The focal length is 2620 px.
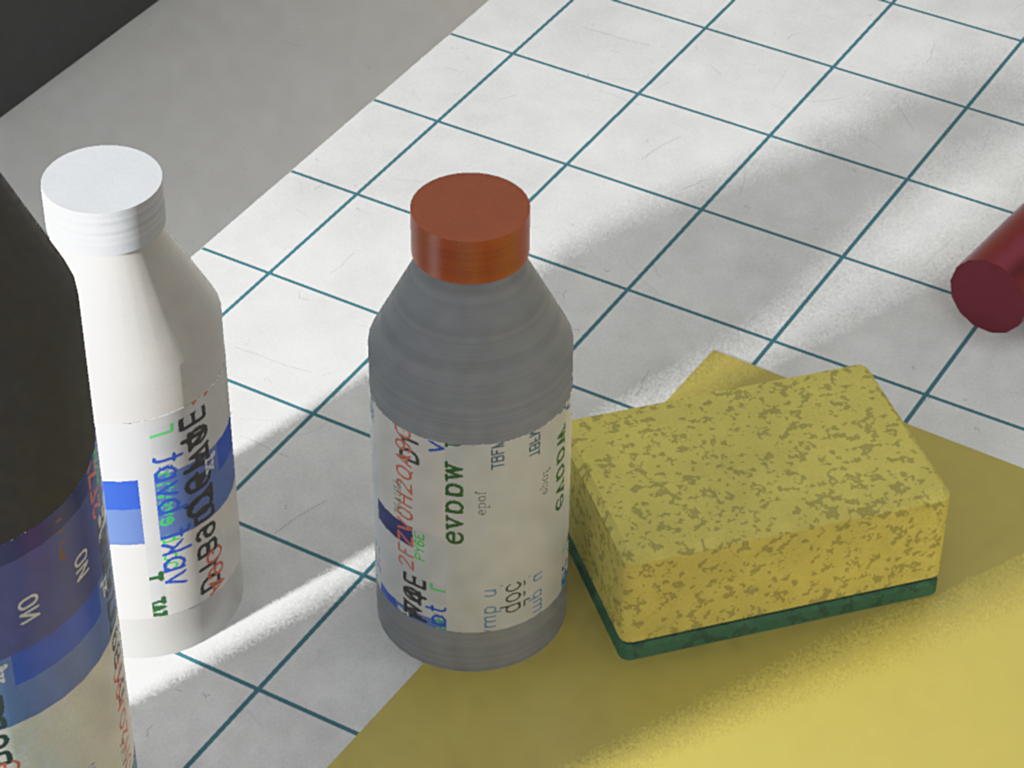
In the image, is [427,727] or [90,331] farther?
[427,727]

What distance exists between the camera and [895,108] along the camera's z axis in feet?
3.073

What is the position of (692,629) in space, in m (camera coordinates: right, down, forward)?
(0.050, 0.068, 0.720)

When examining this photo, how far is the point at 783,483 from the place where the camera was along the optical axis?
718 millimetres

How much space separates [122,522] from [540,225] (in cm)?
23.9

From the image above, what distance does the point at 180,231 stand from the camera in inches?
94.35

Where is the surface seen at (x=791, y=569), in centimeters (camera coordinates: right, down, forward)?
(7.6, 5.1, 71.5)

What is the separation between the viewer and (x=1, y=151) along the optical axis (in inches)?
98.25

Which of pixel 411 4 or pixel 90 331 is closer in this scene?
pixel 90 331

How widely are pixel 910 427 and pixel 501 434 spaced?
0.598 ft

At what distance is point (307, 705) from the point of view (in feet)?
2.318

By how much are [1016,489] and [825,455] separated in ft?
0.261

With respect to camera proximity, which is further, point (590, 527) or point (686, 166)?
point (686, 166)

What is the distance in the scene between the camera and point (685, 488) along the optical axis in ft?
2.350

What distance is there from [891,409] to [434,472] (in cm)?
14.7

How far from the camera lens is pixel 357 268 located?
0.860 meters

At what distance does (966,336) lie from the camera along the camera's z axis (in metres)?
0.834
